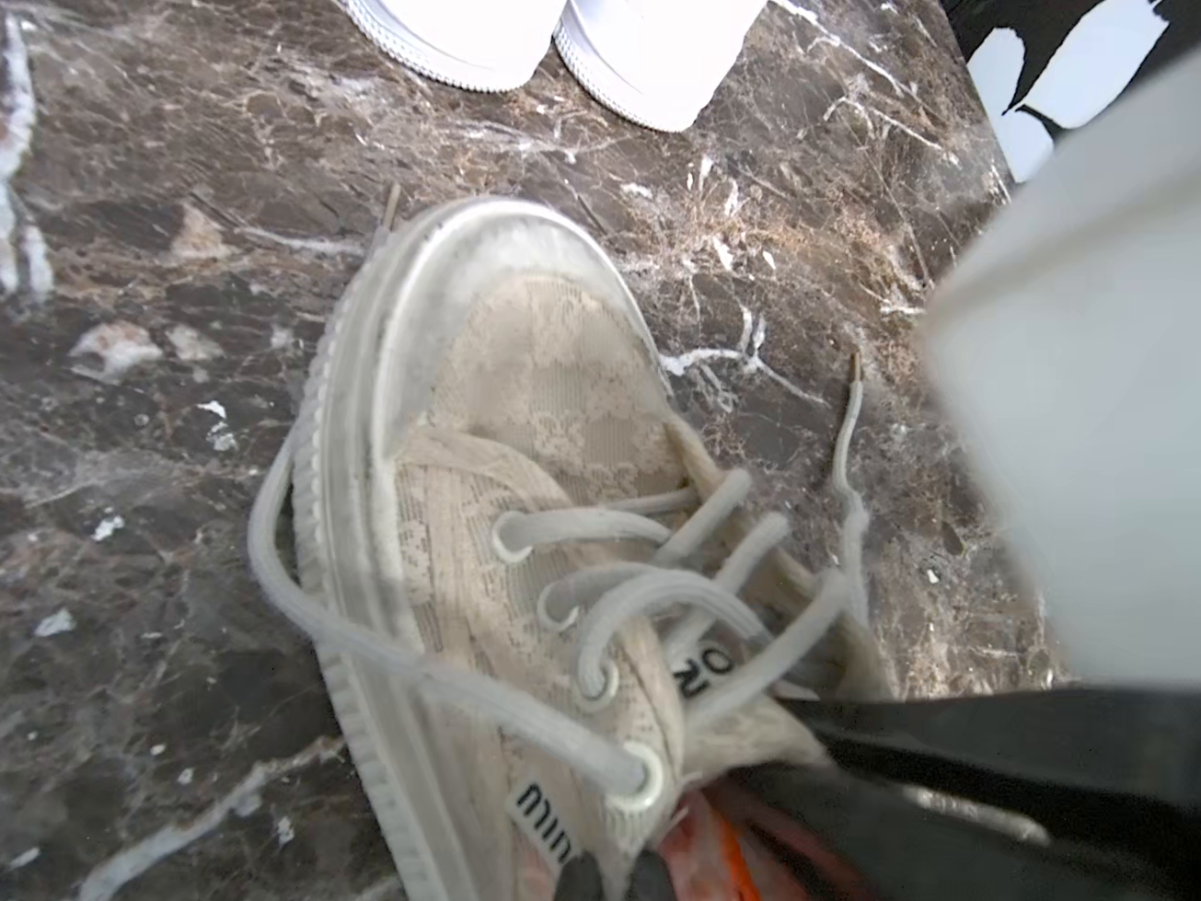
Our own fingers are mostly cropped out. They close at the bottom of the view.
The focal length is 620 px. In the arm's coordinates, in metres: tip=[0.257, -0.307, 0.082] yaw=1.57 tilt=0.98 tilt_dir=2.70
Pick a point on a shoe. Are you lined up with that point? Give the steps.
Shoe: pixel (647, 52)
Going straight down, the gripper lands at: (447, 854)
Offset right in the image ≈ 0.042 m
Offset up in the image ≈ 0.255 m
Image right, in the arm's axes = (cos(yaw), sin(yaw)) = (cos(1.57), sin(1.57)) = (0.001, 1.000)
Image up, in the arm's axes = (-sin(yaw), cos(yaw)) = (-1.000, 0.001)
Move = offset right × image right + offset up × image up = 0.042 × (0.001, 1.000) + 0.255 × (-1.000, 0.001) = (-0.255, 0.042) m
New position = tip + move = (0.257, -0.307) + (-0.255, 0.042) = (0.002, -0.265) m
Length of the move = √((-0.255)² + 0.042²) = 0.258 m
Lined up (within 0.02 m)? 0.258 ≥ 0.02, so no
